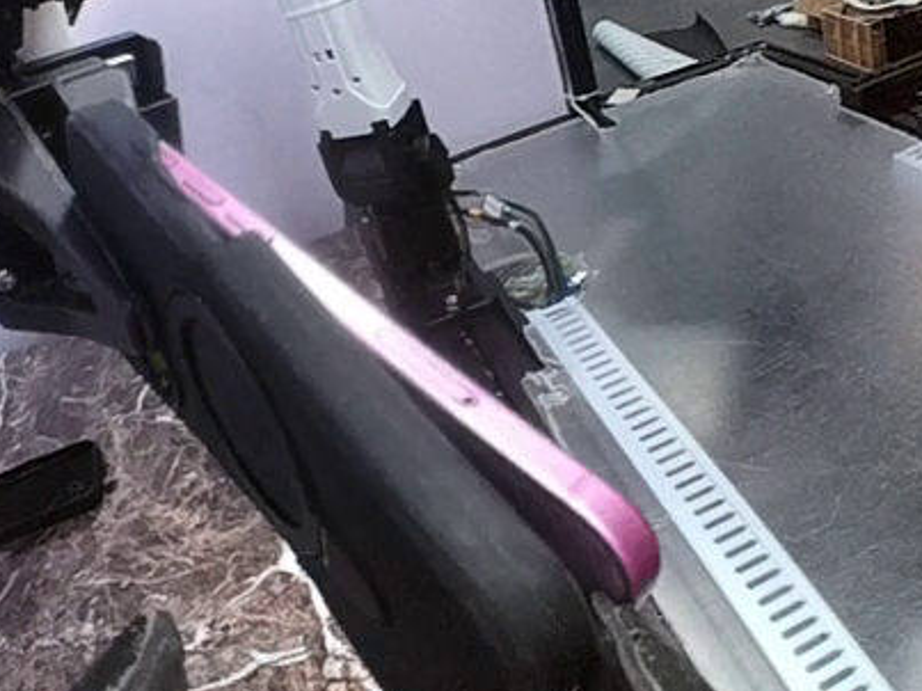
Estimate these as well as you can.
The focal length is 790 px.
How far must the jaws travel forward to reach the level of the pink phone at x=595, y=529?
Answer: 0.5 centimetres
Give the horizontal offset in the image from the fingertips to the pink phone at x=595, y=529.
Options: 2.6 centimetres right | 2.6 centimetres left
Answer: 2.6 centimetres right
